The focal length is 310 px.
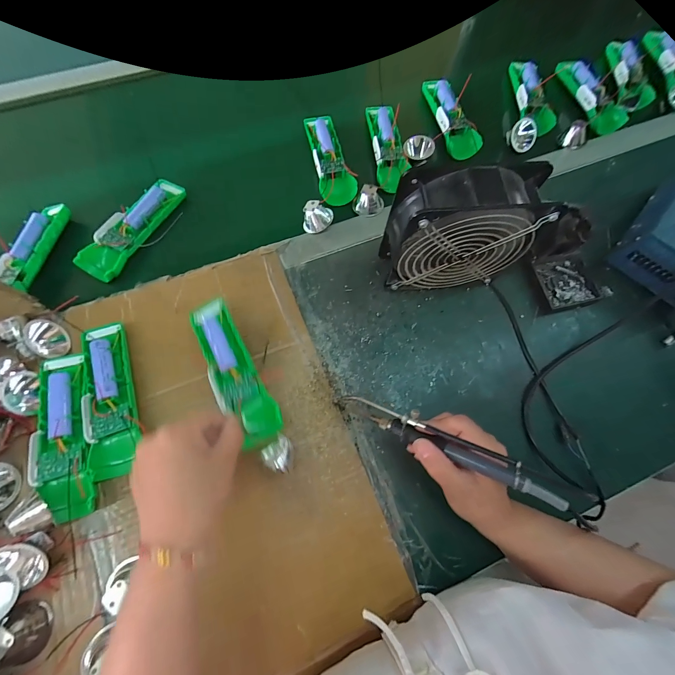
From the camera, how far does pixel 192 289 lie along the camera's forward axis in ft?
1.233

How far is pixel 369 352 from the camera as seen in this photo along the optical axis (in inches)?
14.78

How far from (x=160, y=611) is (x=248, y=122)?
2.101 feet

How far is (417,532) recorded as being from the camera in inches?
12.57

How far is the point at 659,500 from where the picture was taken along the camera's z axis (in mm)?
935

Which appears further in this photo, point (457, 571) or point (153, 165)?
point (153, 165)

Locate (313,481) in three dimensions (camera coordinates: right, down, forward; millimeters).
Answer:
(-25, 150, 326)

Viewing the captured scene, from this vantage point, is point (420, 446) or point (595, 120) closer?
point (420, 446)

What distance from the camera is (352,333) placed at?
15.03 inches

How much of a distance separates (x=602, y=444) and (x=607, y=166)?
16.70 inches

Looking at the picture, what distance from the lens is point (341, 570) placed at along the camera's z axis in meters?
0.298

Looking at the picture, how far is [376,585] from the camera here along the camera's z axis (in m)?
0.293

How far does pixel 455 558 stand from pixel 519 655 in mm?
120

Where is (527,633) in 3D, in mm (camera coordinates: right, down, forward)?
(123, 192, 203)

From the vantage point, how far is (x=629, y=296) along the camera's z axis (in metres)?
0.368

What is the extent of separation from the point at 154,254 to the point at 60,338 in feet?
0.920

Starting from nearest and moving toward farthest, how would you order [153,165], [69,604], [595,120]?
[69,604], [595,120], [153,165]

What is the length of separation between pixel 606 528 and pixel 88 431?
1499 millimetres

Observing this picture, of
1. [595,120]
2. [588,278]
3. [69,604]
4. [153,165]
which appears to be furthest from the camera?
[153,165]

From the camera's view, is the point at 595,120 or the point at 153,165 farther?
the point at 153,165

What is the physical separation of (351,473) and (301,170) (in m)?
0.503

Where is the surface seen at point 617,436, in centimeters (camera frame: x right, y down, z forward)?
(43.7, 15.5, 48.7)

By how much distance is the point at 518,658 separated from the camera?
7.51 inches
